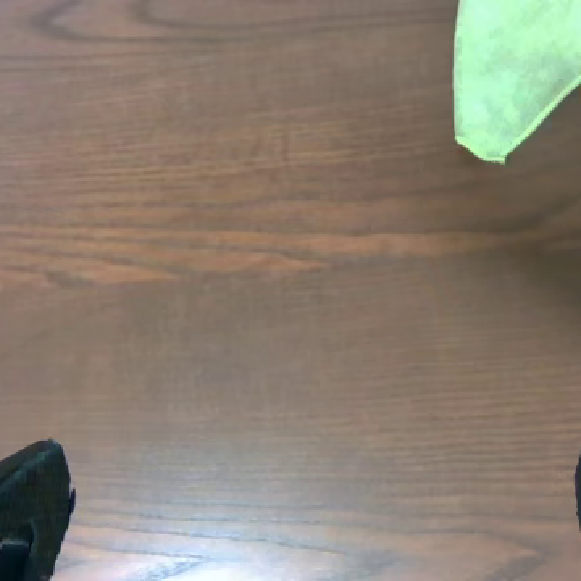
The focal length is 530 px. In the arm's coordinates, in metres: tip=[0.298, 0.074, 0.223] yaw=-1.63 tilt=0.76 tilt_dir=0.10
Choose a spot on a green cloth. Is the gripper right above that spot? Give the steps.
Green cloth: pixel (533, 42)
Going straight down, the gripper lands at: (372, 468)
Offset right in the image ~ 0.121 m
Offset up in the image ~ 0.280 m
Image right, in the arm's axes = (cos(yaw), sin(yaw)) = (cos(-1.63), sin(-1.63)) = (-0.059, -0.998)
Image up, in the arm's axes = (-sin(yaw), cos(yaw)) = (0.998, -0.059)
Move = offset right * image right + offset up * image up = 0.121 * (-0.059, -0.998) + 0.280 * (0.998, -0.059) = (0.272, -0.137) m
Goal = tip + move = (0.298, 0.074) + (0.272, -0.137) = (0.570, -0.063) m
Distance to move = sqrt(0.272**2 + (-0.137)**2) = 0.305 m
Lined up (within 0.02 m)? 0.305 >= 0.02, so no
